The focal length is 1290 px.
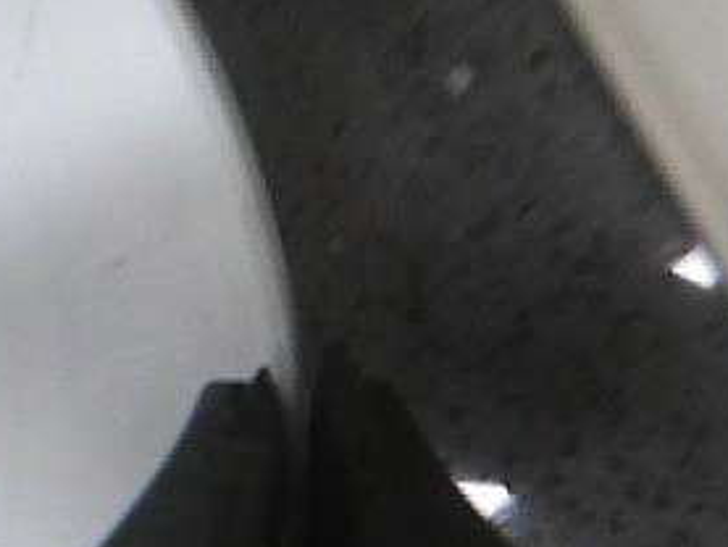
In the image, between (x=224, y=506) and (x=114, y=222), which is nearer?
(x=224, y=506)

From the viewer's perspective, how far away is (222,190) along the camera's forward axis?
152mm

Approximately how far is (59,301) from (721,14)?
0.088 m

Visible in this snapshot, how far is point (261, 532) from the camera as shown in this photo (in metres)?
0.094

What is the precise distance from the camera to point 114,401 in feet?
0.518

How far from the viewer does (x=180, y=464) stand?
0.344 ft

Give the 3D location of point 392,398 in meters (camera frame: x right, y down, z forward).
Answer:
(0.003, 0.011, 0.118)

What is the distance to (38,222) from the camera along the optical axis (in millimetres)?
156

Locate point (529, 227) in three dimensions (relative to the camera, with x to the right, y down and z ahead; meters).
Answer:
(0.021, -0.006, 0.167)

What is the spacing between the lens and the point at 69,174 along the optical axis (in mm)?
155

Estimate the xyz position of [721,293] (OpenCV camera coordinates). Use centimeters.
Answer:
(4.5, 0.2, 16.5)

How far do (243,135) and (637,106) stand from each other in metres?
0.051

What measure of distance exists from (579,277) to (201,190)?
1.97 inches

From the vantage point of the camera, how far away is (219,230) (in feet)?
0.502

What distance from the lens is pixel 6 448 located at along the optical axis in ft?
0.531

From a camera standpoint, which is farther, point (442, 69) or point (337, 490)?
point (442, 69)

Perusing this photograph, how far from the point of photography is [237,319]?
0.154 metres

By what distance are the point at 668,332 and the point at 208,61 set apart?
6.7 cm

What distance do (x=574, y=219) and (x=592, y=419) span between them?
0.085ft

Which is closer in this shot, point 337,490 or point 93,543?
point 337,490

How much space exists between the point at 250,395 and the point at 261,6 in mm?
68
